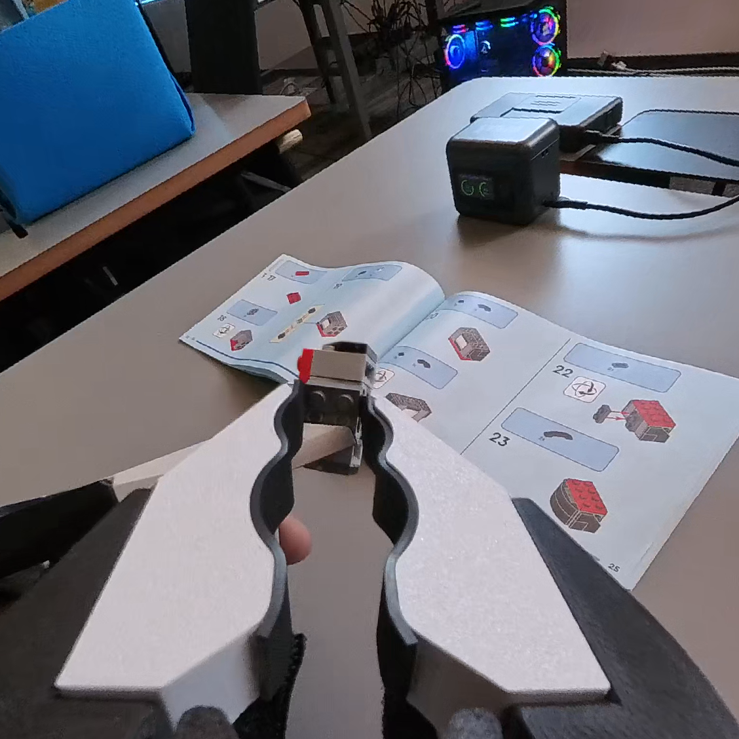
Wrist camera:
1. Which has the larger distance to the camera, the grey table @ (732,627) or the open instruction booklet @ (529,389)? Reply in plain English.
Of the two, the grey table @ (732,627) and the open instruction booklet @ (529,389), the farther is the open instruction booklet.
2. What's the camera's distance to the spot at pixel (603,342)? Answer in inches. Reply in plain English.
The z-distance from the camera to the spot at pixel (603,342) is 12.3 in.
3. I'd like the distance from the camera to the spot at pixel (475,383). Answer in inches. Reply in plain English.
The distance between the lens and the spot at pixel (475,383) is 12.0 in.
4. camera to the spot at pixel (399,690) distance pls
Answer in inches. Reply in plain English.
From the viewpoint of this photo, the spot at pixel (399,690) is 2.8 in away.
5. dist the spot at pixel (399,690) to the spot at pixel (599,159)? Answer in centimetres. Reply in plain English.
The straight-line distance between the spot at pixel (399,690) and the spot at pixel (599,159) is 49.0 cm.
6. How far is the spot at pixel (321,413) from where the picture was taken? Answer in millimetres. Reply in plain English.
The z-distance from the camera to the spot at pixel (321,413) is 152 mm.
